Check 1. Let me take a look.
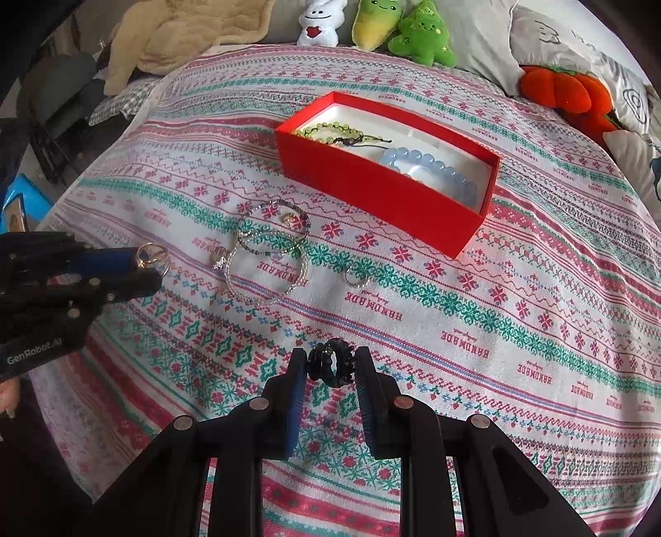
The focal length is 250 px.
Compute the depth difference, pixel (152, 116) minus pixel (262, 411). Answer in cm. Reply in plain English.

Around 24.1 cm deeper.

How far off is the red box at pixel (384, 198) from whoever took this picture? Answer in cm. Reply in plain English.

Roughly 18.5 cm from the viewpoint.

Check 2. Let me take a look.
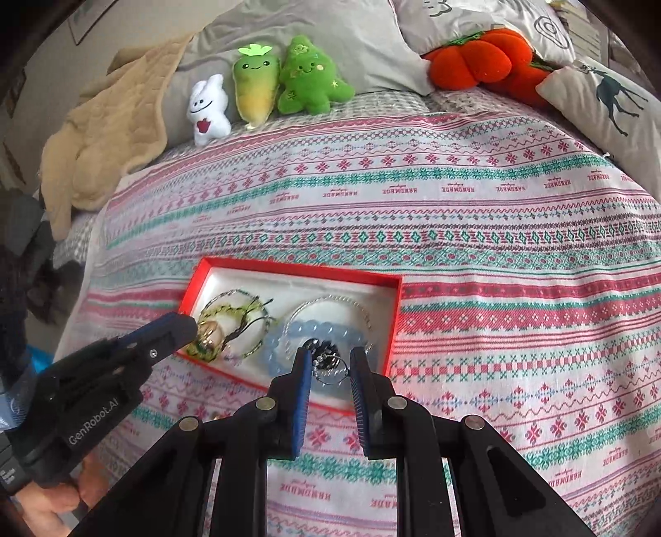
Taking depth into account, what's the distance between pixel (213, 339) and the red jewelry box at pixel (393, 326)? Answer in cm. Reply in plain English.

~13.7 cm

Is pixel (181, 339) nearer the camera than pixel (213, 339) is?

yes

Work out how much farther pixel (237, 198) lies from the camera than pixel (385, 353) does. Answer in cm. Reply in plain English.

18.2 cm behind.

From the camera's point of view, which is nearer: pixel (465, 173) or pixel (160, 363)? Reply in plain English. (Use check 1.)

Pixel (160, 363) is closer.

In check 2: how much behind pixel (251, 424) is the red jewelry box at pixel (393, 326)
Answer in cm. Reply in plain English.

8.3 cm behind.

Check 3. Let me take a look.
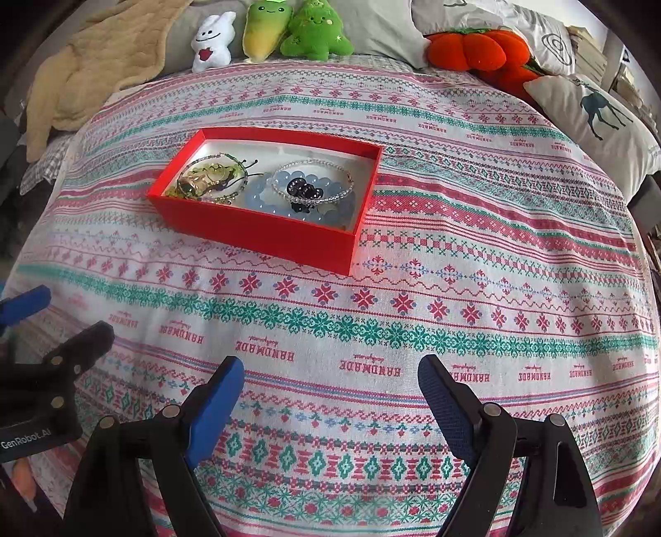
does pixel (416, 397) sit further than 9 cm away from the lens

yes

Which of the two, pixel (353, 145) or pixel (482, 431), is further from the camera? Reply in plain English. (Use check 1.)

pixel (353, 145)

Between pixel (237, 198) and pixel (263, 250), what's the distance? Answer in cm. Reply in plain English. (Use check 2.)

roughly 13.3 cm

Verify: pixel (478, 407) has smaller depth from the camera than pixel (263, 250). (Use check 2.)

yes

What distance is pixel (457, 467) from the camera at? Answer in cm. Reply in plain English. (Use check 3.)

13.0 cm or so.

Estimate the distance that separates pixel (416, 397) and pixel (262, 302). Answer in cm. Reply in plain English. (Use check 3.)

12.7 cm or so.

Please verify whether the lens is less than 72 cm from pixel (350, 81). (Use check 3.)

yes

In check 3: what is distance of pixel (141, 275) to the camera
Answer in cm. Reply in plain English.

Looks like 18.9 cm.

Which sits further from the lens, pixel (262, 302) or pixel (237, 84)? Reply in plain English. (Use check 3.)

It's pixel (237, 84).

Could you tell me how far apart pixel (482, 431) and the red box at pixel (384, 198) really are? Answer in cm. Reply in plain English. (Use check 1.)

Roughly 17.0 cm in a straight line.

